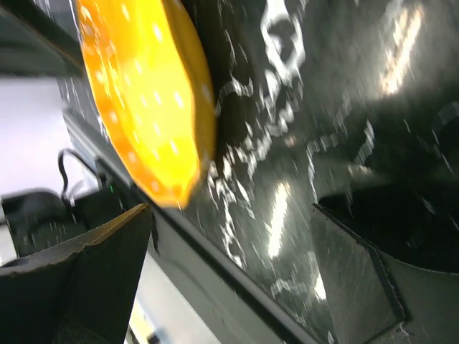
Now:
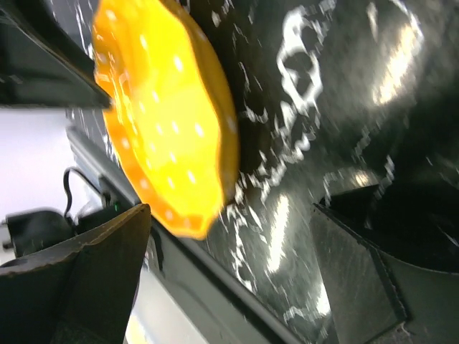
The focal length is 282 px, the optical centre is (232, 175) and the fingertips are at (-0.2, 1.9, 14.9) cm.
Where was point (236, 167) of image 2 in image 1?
[215, 136]
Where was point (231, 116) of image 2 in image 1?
[207, 86]
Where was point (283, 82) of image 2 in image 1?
[268, 52]
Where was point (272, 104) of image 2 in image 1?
[256, 73]
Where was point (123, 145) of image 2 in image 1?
[112, 119]
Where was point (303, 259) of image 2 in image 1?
[289, 233]
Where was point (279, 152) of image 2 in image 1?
[264, 123]
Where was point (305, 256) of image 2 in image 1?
[291, 230]
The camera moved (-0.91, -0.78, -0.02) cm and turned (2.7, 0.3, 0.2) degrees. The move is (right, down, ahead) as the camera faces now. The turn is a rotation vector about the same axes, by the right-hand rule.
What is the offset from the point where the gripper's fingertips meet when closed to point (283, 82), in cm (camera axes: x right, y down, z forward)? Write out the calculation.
In image 1: (268, 52)
Lens distortion: small
With the camera's turn undone = (268, 52) rotated by (-2.7, -0.3, -0.2) degrees = (265, 67)
Disparity in x = 265 - 283 = -18 px
Pixels from centre = 265 - 232 = 33 px
Depth = (focal length · move right - pixels from centre · move ahead) / disparity = (282 · (-0.91) - 33 · (-0.02)) / (-18) = (-256.62 - (-0.66)) / (-18) = -255.96 / (-18) = 14.2 cm
Right of the camera = (x - centre x) · depth / focal length = (283 - 232) · 14.2 / 282 = 2.6 cm
Down from the camera = (y - centre y) · depth / focal length = (82 - 175) · 14.2 / 282 = -4.7 cm
Offset = (right, down, depth) - fingertips = (2.6, -4.7, 14.2) - (-0.2, 1.9, 14.9) = (2.8, -6.6, -0.7) cm
Would the fingertips close on that exact spot? no
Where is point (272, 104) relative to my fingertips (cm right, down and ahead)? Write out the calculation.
In image 1: (256, 73)
Lens distortion: small
With the camera's turn undone = (256, 73) rotated by (-2.7, -0.3, -0.2) degrees = (254, 88)
Disparity in x = 254 - 272 = -18 px
Pixels from centre = 254 - 232 = 22 px
Depth = (focal length · move right - pixels from centre · move ahead) / disparity = (282 · (-0.91) - 22 · (-0.02)) / (-18) = (-256.62 - (-0.44)) / (-18) = -256.18 / (-18) = 14.2 cm
Right of the camera = (x - centre x) · depth / focal length = (272 - 232) · 14.2 / 282 = 2.0 cm
Down from the camera = (y - centre y) · depth / focal length = (104 - 175) · 14.2 / 282 = -3.6 cm
Offset = (right, down, depth) - fingertips = (2.0, -3.6, 14.2) - (-0.2, 1.9, 14.9) = (2.2, -5.5, -0.7) cm
Would the fingertips close on that exact spot? no
